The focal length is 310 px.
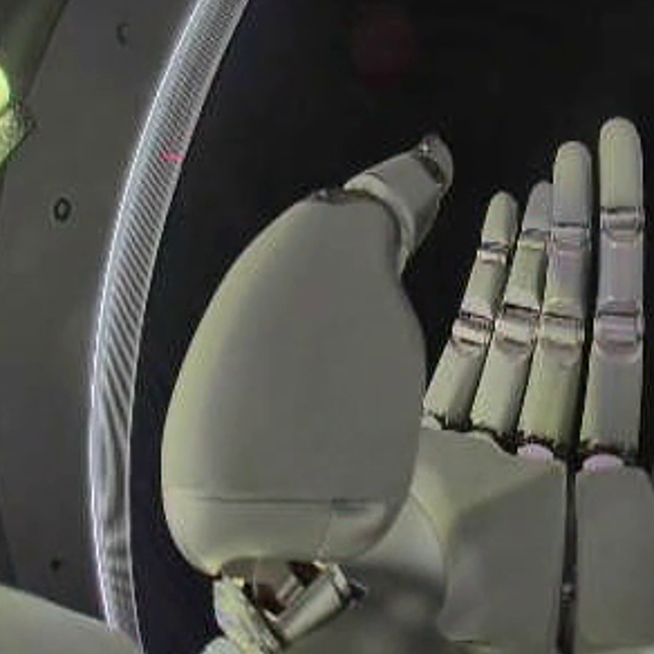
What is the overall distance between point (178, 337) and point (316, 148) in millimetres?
749

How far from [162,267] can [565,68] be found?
4.941ft

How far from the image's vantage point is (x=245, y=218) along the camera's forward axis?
964 mm

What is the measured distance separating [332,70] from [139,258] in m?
1.00

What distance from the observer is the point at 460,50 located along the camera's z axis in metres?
0.59

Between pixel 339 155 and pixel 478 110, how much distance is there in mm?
384

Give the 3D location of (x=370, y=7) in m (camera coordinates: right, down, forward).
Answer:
(0.098, -0.845, 0.774)

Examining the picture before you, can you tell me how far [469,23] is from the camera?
1.879ft

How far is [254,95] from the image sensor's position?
1.04 metres

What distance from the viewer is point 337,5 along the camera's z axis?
0.86 meters

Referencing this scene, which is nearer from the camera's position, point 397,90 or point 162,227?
point 397,90

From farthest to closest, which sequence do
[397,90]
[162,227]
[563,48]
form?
[162,227] → [397,90] → [563,48]

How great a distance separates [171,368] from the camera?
1.12m

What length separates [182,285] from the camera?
113.1 centimetres

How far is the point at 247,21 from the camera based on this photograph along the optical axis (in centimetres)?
121.5

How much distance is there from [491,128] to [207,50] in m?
1.41

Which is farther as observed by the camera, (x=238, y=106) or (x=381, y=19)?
(x=238, y=106)

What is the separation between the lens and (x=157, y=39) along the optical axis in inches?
42.15

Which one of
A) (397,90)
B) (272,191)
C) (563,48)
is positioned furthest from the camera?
(272,191)

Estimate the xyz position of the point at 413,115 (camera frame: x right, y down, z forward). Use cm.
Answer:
(20.3, -42.5, 66.0)

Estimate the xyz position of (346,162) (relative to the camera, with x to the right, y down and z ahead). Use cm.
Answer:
(4.1, -35.0, 76.5)

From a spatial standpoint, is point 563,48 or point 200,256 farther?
point 200,256

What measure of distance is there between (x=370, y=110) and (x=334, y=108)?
130 millimetres
